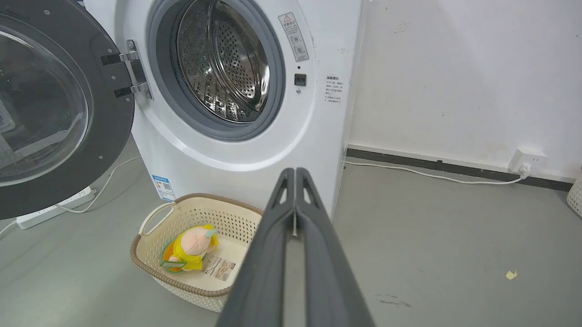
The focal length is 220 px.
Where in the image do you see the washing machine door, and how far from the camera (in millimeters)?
(50, 113), 419 millimeters

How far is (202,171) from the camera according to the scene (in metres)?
0.633

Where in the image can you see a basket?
(150, 267)

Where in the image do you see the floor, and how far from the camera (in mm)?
[432, 250], 649 mm

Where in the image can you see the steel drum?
(218,68)

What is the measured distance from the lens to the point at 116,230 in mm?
723

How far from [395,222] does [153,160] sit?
802 millimetres

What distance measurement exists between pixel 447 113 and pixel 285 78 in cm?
72.5

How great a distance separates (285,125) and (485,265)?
682 mm

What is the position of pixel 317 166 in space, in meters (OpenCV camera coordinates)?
(0.062, 0.014, 0.496)

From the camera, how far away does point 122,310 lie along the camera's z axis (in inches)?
20.36

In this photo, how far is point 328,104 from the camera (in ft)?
1.357

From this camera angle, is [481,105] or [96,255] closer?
[96,255]

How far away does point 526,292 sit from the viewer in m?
0.528

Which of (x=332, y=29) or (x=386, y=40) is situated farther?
(x=386, y=40)

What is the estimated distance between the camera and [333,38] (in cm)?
35.5

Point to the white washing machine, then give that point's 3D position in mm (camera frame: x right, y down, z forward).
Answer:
(218, 159), at (-193, -3, 608)

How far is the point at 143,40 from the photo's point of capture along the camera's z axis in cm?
49.4

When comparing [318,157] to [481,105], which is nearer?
[318,157]

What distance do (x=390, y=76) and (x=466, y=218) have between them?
56.8 centimetres

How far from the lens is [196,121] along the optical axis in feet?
1.884

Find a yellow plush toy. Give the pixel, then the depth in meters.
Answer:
(188, 247), 0.516 meters

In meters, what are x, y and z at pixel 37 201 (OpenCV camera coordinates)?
(-0.542, 0.091, 0.455)
